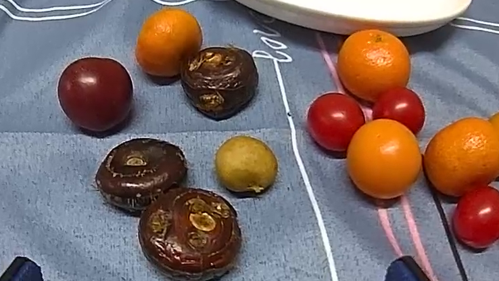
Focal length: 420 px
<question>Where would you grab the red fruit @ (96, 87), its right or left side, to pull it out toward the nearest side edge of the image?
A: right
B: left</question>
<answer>B</answer>
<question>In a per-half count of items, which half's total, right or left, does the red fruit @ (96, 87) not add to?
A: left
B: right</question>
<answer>B</answer>
